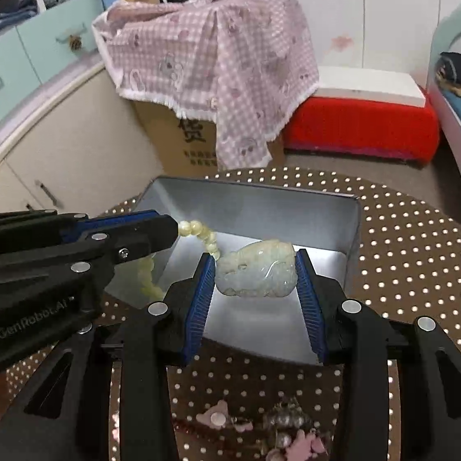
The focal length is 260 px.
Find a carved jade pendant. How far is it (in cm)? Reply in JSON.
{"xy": [257, 274], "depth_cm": 11.4}
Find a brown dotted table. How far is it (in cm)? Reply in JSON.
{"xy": [422, 276], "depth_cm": 15.8}
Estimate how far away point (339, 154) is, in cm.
127.8
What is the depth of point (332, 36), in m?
1.069
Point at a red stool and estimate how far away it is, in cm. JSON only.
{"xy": [360, 123], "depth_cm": 104.0}
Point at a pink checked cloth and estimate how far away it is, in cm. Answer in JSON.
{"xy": [215, 61], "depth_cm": 58.0}
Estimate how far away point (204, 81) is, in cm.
61.3
